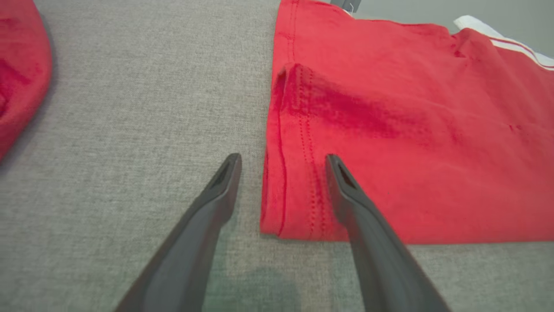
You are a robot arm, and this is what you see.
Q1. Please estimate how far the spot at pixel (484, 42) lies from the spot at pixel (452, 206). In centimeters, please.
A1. About 21.0 cm.

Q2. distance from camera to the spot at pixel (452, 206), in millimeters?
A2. About 113 mm.

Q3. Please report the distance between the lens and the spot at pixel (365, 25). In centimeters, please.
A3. About 21.8 cm.

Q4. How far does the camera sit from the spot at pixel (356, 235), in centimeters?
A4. About 7.1 cm.

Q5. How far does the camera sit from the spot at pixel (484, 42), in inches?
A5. About 8.3 in.

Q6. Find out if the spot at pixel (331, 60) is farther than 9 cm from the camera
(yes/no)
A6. Yes.

